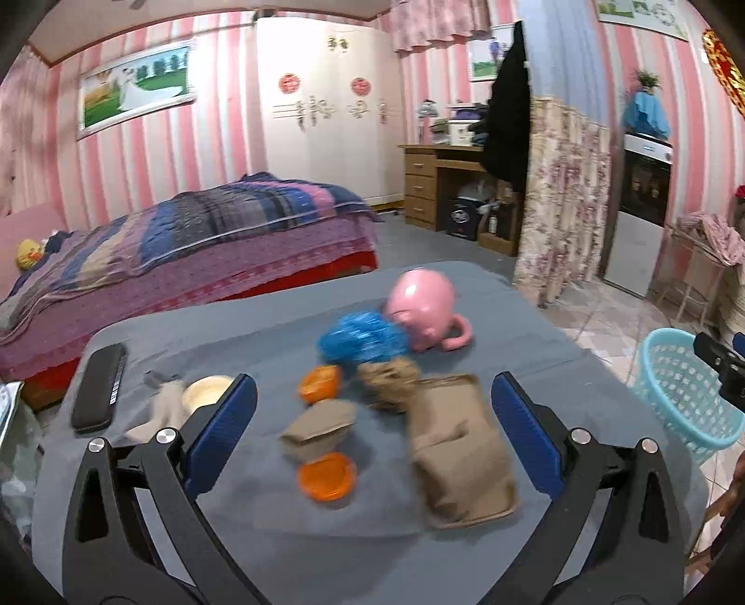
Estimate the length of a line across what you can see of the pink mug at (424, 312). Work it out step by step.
Actual size ≈ 8.8 cm
Edge pixels: (406, 272), (438, 342)
Size in pixels = √((438 − 406)² + (342 − 272)²) = 77 px
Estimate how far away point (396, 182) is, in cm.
303.0
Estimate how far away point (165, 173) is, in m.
2.098
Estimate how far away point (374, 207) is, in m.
3.022
